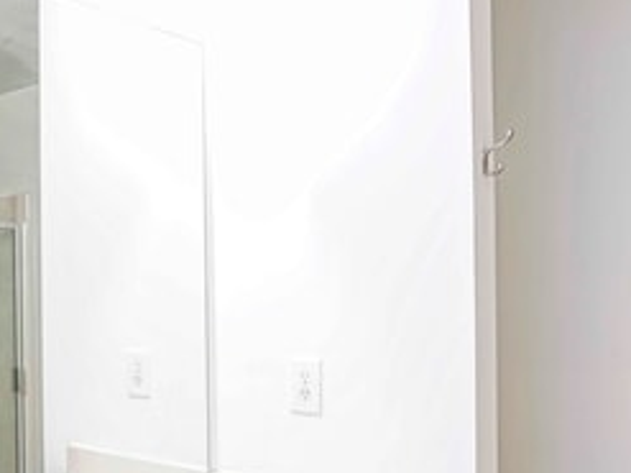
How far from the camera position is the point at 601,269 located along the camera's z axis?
2350 mm

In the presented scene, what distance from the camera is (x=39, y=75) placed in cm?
165

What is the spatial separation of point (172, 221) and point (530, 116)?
1189 millimetres

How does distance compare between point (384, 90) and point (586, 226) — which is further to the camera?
point (586, 226)

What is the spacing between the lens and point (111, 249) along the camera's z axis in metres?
1.86

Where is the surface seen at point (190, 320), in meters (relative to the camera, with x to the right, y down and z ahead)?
(-0.31, 0.21, 1.92)

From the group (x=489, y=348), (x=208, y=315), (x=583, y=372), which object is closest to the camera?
(x=489, y=348)

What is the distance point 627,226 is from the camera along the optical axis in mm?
2321

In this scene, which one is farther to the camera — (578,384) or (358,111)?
(578,384)

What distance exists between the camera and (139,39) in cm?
186

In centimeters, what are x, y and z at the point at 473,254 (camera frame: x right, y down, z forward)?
(30, 4, 158)

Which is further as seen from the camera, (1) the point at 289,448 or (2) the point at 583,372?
(2) the point at 583,372

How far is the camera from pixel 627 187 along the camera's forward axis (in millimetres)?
2329

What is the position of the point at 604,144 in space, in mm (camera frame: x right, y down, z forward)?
(816, -256, 2372)

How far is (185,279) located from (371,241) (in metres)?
0.50

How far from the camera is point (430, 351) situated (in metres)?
1.62

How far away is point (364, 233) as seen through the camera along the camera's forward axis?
1.71 meters

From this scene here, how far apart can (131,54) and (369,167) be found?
0.63m

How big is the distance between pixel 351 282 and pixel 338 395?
251mm

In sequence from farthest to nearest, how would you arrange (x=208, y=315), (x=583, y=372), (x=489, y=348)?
(x=583, y=372)
(x=208, y=315)
(x=489, y=348)

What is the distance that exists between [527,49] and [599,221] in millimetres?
569

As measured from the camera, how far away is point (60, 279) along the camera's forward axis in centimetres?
173

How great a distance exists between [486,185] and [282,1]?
636 millimetres
